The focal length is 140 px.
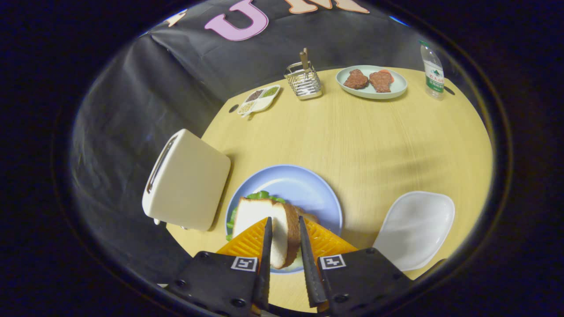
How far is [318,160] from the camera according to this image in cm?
26.3

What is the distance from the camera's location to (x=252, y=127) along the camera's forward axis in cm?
41.6

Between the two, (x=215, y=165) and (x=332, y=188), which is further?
(x=215, y=165)

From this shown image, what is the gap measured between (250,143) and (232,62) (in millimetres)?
563

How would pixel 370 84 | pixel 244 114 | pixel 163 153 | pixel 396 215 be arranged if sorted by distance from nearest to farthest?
1. pixel 396 215
2. pixel 163 153
3. pixel 370 84
4. pixel 244 114

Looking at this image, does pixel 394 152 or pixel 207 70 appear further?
pixel 207 70

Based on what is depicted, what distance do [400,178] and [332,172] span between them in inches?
4.79

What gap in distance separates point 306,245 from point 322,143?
22.8cm

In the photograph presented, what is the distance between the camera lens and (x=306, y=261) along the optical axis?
72mm

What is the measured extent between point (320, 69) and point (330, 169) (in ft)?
1.867

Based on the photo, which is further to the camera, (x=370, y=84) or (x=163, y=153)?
(x=370, y=84)

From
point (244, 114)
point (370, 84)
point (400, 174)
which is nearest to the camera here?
point (400, 174)

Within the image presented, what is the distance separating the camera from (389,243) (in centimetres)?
13.2

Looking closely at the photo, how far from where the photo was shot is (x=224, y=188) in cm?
33.4

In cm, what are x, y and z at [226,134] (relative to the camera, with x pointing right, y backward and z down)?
(-20.7, -46.6, -11.7)

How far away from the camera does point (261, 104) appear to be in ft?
1.430

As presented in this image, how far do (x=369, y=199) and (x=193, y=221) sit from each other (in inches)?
13.68

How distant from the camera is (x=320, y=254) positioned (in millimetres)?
77

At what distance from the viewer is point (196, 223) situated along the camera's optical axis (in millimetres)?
254

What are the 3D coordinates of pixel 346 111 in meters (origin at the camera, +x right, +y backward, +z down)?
(0.141, -0.292, -0.141)

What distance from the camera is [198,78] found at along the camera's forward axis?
0.578 meters

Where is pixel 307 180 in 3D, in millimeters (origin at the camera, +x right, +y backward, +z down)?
(35, -232, 30)

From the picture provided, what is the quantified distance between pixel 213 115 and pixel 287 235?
86.0cm
